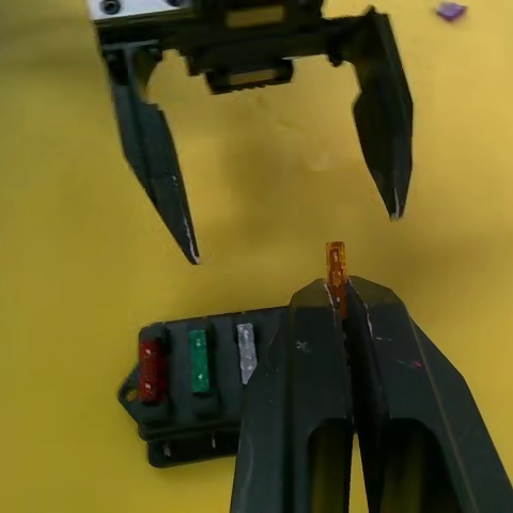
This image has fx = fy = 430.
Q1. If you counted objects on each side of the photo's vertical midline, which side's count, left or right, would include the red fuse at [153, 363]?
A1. Left

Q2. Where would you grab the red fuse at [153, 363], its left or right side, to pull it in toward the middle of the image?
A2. Right

